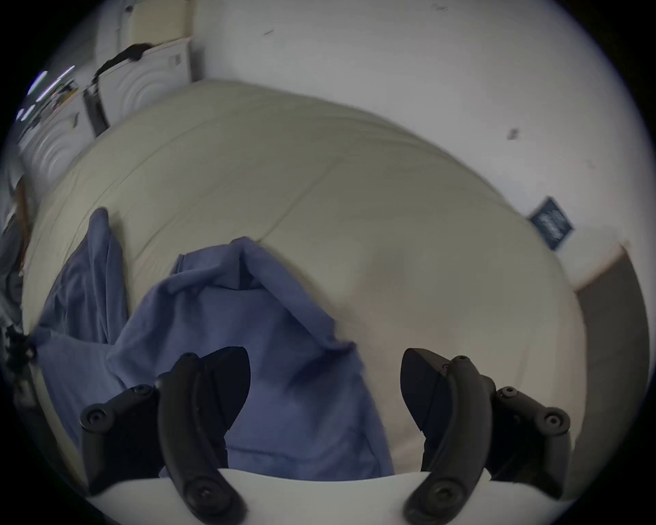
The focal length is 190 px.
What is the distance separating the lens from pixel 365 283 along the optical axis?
6.65 inches

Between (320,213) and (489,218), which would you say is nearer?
(320,213)

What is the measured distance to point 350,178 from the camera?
0.244 metres

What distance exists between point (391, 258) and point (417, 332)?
2.99 inches

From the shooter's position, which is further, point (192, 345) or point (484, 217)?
point (484, 217)

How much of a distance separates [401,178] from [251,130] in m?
0.274

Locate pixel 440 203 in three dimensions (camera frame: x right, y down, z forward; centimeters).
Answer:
(17.6, -9.4, 26.3)

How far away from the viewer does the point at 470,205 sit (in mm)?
290

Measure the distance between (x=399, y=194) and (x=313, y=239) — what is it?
0.492ft

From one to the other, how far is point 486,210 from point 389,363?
1.229 ft

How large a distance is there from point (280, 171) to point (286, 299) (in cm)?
17.3

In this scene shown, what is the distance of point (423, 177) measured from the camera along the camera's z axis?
29.4cm

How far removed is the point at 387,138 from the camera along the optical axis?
358 millimetres

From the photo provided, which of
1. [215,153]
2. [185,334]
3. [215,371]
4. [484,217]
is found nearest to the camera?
[215,371]

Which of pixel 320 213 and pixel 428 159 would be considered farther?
pixel 428 159

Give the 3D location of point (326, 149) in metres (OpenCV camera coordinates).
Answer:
(-0.002, -0.180, 0.276)

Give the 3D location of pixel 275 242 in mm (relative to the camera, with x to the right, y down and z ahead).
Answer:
(-49, -19, 174)

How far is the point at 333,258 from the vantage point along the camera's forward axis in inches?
6.93

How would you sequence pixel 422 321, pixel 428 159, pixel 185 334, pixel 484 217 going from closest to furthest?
pixel 185 334, pixel 422 321, pixel 484 217, pixel 428 159

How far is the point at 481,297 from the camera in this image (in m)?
0.186

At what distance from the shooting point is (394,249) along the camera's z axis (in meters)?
0.195

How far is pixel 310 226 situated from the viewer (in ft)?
0.623

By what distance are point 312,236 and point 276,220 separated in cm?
4.0
